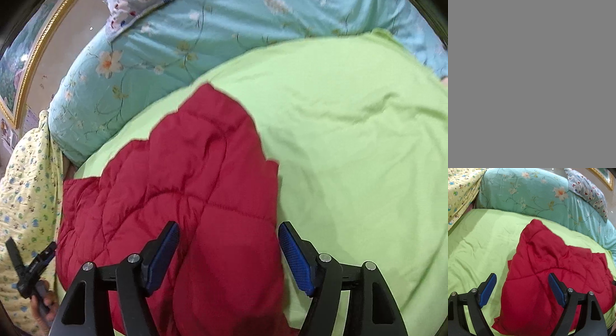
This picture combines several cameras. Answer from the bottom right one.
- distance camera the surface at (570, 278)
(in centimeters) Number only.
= 16.7
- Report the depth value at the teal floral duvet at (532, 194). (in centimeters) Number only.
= 39.7
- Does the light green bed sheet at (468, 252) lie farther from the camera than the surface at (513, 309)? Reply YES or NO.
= YES
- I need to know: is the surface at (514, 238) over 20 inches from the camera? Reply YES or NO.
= NO
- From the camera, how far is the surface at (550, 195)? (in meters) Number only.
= 0.402
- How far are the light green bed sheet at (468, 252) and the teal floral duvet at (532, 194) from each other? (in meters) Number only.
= 0.466
